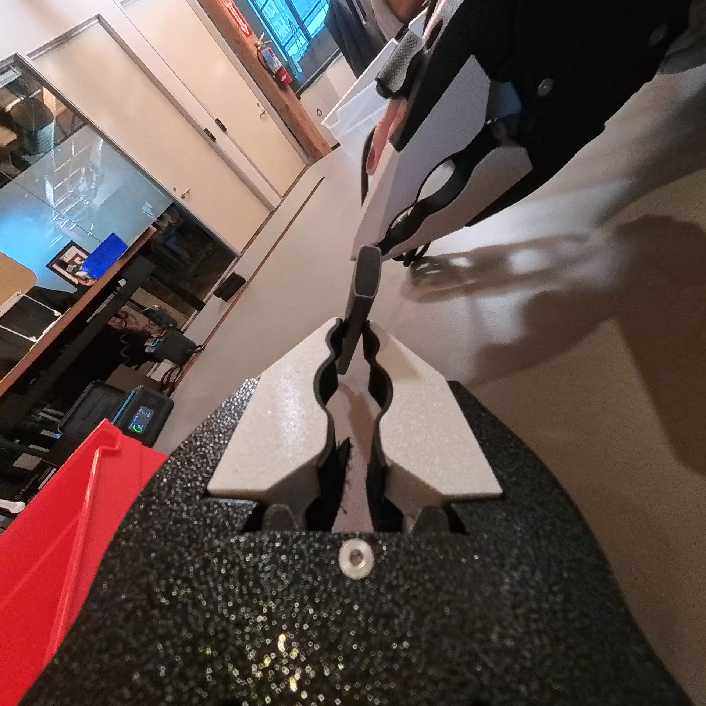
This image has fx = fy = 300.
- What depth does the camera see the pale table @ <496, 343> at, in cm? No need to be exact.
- 17 centimeters
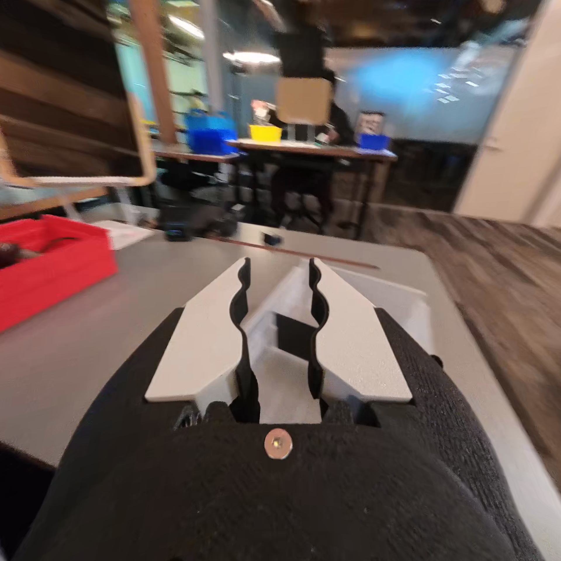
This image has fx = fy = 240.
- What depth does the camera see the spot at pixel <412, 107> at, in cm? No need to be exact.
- 309 centimeters
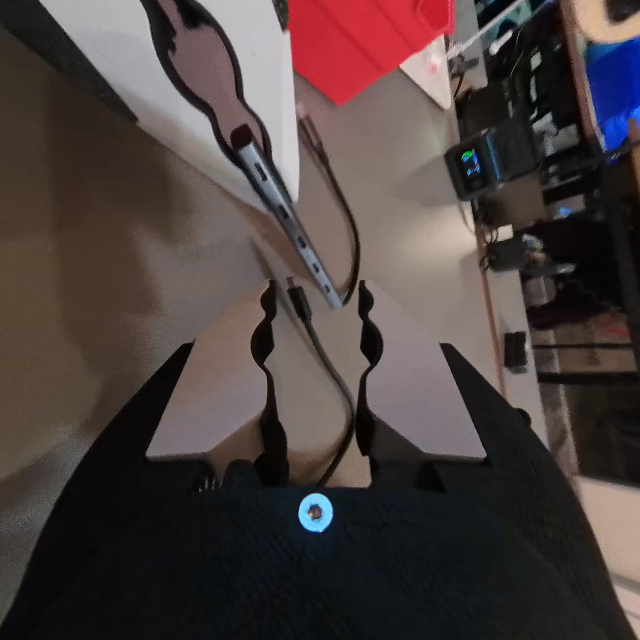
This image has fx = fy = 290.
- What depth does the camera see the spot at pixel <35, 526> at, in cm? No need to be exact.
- 12 centimeters
